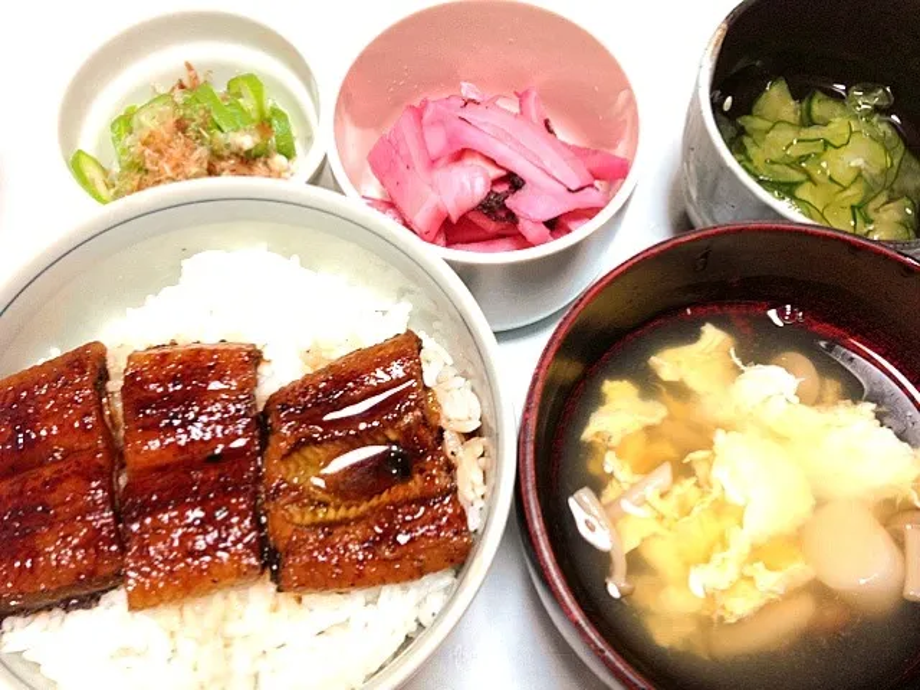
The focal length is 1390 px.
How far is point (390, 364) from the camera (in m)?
0.395
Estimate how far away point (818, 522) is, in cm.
41.5
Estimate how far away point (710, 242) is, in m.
0.415
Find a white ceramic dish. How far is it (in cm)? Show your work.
Pixel: (164, 66)
Opposite edges: (69, 84), (314, 75)
Size in the image = sqrt((314 - 69)^2 + (84 - 75)^2) = 245 px
Real size: about 8.8 cm
Distance from the camera = focal length * real size / size in the image = 1390 * 8.8 / 245 = 49.9 cm
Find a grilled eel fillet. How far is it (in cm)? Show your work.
Pixel: (190, 470)
Opposite edges: (184, 597), (196, 347)
Size in the image = sqrt((196 - 184)^2 + (597 - 347)^2) = 250 px
Real size: about 6.9 cm
Distance from the camera = focal length * real size / size in the image = 1390 * 6.9 / 250 = 38.4 cm
